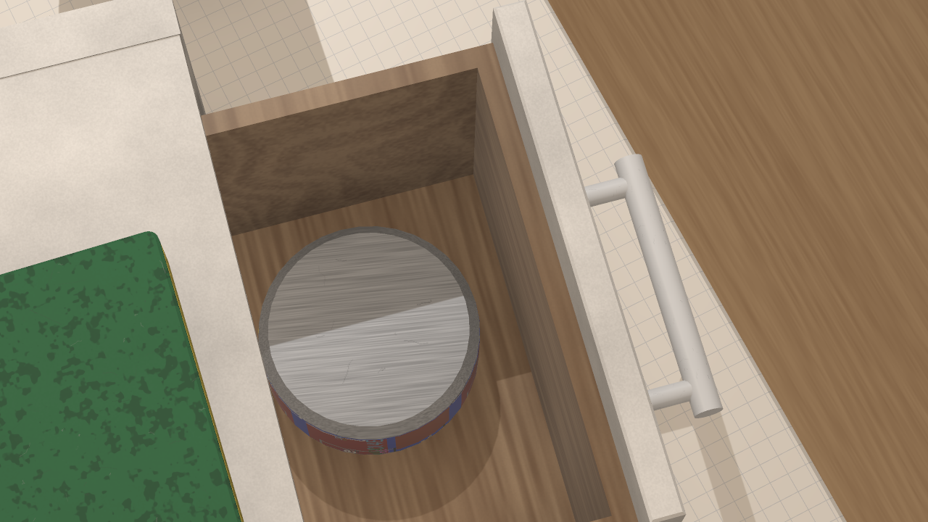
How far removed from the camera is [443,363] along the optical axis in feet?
2.592

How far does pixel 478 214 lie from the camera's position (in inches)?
33.29

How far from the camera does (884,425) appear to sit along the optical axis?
1712 mm

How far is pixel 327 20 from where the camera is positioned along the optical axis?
35.19 inches

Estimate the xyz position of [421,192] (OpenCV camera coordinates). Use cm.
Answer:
(-1.7, -2.8, 84.8)

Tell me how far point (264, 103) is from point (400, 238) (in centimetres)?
9.3

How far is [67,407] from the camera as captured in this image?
0.631 metres

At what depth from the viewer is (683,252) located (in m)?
0.863

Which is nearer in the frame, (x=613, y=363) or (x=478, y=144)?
(x=613, y=363)

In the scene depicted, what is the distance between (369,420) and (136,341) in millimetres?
163

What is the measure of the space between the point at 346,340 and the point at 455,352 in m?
0.042

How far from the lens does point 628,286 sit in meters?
0.859

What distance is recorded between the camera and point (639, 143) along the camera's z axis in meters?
1.785

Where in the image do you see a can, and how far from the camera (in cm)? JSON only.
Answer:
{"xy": [370, 340], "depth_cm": 79.3}

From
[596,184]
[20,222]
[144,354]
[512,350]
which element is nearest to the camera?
[144,354]

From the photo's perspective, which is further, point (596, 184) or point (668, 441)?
point (668, 441)

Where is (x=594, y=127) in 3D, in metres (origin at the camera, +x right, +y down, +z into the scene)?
(0.055, -0.057, 0.880)

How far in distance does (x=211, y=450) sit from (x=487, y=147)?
199 mm
